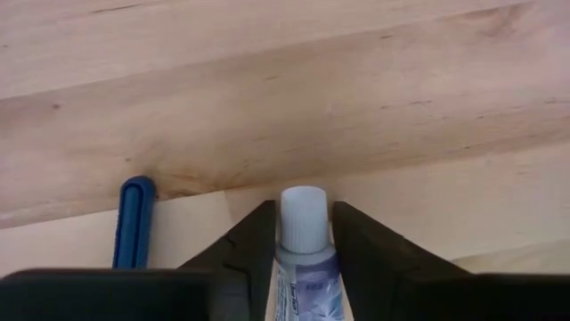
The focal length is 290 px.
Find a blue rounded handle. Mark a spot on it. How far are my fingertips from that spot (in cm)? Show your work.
Where the fingertips would meet: at (310, 212), depth ≈ 10.9 cm
Blue rounded handle: at (134, 234), depth ≈ 10.0 cm
Ahead = object depth - fingertip depth = 10.0 - 10.9 = -0.9 cm
Right of the fingertips ≈ -6.2 cm
Down from the fingertips ≈ 0.6 cm
Total distance = √(ahead² + right² + down²) = √((-0.9)² + (-6.2)² + 0.6²) = 6.3 cm
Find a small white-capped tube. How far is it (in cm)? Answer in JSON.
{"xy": [304, 267], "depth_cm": 9.4}
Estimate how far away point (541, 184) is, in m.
0.111
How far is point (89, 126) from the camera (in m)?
0.099
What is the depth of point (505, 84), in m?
0.101
